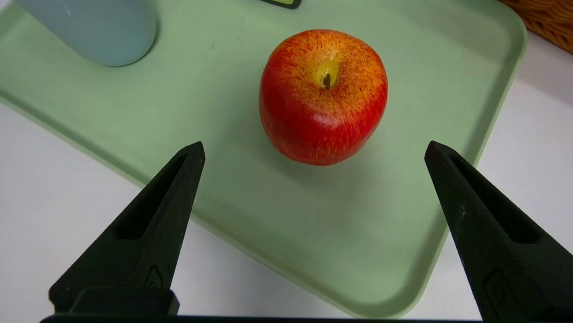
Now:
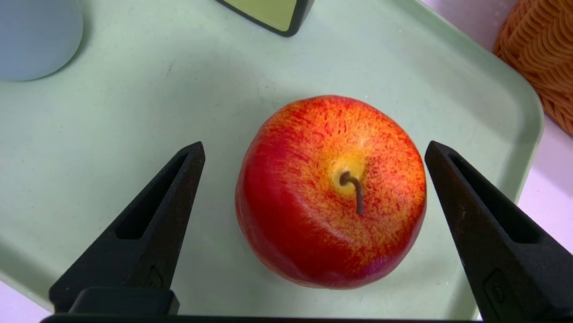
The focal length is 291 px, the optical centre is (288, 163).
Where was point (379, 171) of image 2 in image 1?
[347, 69]
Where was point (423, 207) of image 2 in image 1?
[381, 89]
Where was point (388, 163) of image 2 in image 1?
[353, 63]
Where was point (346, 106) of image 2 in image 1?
[322, 33]
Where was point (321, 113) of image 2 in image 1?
[304, 38]
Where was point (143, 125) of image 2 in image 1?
[198, 83]
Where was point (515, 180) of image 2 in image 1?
[498, 93]
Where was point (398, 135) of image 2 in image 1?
[361, 46]
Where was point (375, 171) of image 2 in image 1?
[344, 70]
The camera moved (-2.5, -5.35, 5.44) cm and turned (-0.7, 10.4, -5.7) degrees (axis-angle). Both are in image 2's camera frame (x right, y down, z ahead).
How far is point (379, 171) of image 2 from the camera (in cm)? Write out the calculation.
In image 1: (347, 69)
Lens distortion: small
With the camera's turn undone = (347, 69) rotated by (0.7, -10.4, 5.7) degrees = (303, 71)
Parallax in y = 71 - 171 = -100 px
Pixels from centre = 71 - 163 = -92 px
Depth = (focal length × move down - pixels from centre × move ahead) / parallax = (291 × (-5.35) - (-92) × 5.44) / (-100) = (-1556.85 - (-500.48)) / (-100) = -1056.37 / (-100) = 10.6 cm
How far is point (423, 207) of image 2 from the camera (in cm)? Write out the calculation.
In image 1: (381, 89)
Lens distortion: small
With the camera's turn undone = (381, 89) rotated by (0.7, -10.4, 5.7) degrees = (332, 95)
Parallax in y = 95 - 207 = -112 px
Pixels from centre = 95 - 163 = -68 px
Depth = (focal length × move down - pixels from centre × move ahead) / parallax = (291 × (-5.35) - (-68) × 5.44) / (-112) = (-1556.85 - (-369.92)) / (-112) = -1186.93 / (-112) = 10.6 cm
